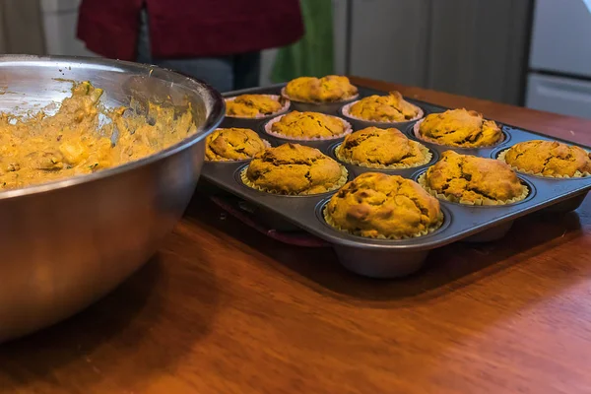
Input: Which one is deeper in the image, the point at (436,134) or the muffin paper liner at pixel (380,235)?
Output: The point at (436,134).
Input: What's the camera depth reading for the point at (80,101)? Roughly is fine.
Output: 60 centimetres.
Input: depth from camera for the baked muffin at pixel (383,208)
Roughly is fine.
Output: 54 centimetres.
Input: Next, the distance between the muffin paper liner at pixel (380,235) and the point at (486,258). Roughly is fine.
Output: 7 centimetres.
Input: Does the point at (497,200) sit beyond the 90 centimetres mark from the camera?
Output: No.
